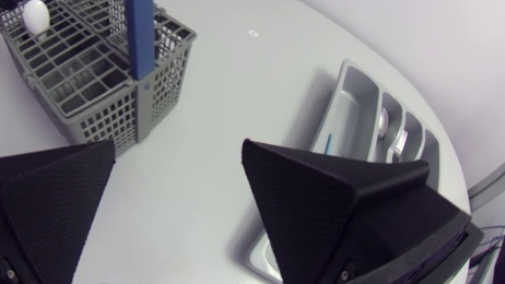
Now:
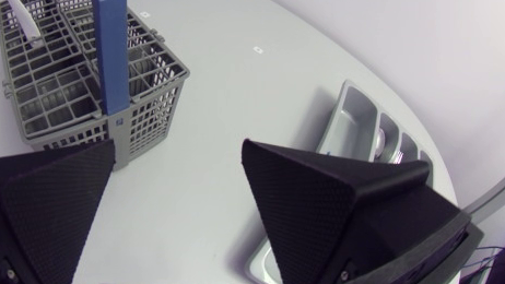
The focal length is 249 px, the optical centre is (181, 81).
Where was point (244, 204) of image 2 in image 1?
[244, 192]
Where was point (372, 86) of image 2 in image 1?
[373, 65]
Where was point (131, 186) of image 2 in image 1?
[129, 178]
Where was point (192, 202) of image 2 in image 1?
[191, 192]
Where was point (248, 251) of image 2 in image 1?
[249, 241]
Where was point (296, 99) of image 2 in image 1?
[295, 82]
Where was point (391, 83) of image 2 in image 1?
[393, 61]
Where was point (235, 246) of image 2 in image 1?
[236, 235]
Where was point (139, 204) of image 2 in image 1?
[137, 197]
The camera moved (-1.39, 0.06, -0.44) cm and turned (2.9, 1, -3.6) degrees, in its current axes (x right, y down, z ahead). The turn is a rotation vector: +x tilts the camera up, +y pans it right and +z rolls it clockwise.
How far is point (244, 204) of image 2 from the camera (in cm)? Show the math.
Same point in image 1: (244, 192)
Lens distortion: too large to triangulate
Depth by eye ≈ 25.8 cm
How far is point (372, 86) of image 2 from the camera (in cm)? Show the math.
Same point in image 1: (373, 65)
Lens distortion: too large to triangulate
Depth by eye ≈ 48.0 cm
